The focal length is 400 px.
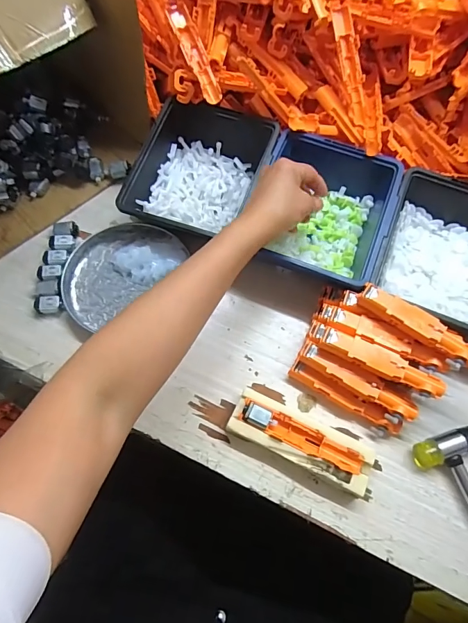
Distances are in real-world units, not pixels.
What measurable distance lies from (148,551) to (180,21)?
589 mm

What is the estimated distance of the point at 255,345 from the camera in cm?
43.8

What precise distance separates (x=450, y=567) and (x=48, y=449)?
367mm

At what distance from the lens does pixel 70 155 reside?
511 millimetres

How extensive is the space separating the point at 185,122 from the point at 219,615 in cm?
54.5

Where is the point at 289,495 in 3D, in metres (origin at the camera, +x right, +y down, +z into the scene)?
(0.053, 0.175, 0.377)

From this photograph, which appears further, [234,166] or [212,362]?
[234,166]

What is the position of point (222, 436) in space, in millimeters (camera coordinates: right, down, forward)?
(-11, 124, 396)

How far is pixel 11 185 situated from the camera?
47.2 cm

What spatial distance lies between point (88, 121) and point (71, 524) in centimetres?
51.9

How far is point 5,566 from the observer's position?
162 mm

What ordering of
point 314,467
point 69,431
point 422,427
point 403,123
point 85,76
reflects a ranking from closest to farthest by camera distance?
point 69,431 < point 314,467 < point 422,427 < point 403,123 < point 85,76

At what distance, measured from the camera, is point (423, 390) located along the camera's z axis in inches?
14.67

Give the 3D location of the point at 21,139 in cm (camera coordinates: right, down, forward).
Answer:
(-26.9, -21.8, 50.2)

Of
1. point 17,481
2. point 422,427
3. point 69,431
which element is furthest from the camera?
point 422,427

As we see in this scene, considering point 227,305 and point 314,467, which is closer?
point 314,467

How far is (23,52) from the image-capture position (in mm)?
368

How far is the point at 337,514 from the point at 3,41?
530 millimetres

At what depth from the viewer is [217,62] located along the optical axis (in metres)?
0.451

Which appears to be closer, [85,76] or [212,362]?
[212,362]

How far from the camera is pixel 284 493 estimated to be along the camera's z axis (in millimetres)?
377

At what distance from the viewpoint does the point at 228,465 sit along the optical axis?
1.267 feet
